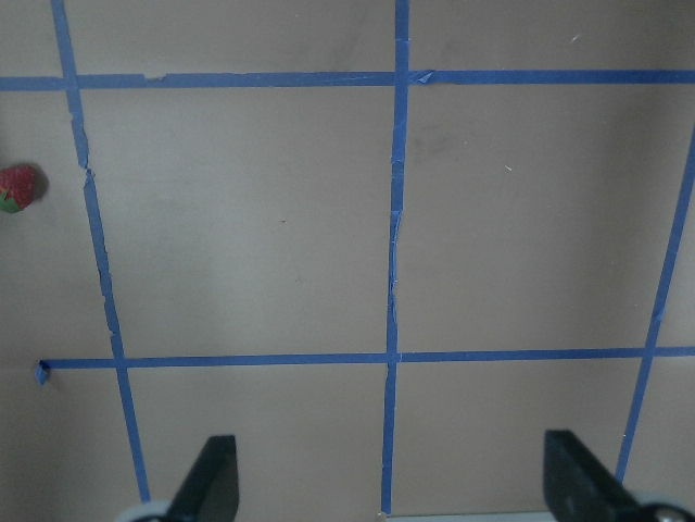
1. What move in the plane at right angles to the fingers makes the tool tip face the strawberry head-on?
[A] left by 10.3 inches, down by 3.8 inches
[B] right by 10.3 inches, up by 3.8 inches
[C] left by 10.3 inches, up by 3.8 inches
[D] right by 10.3 inches, down by 3.8 inches
C
2. Going 20 inches along the direction the fingers point: short of the strawberry still?
[A] No
[B] Yes
A
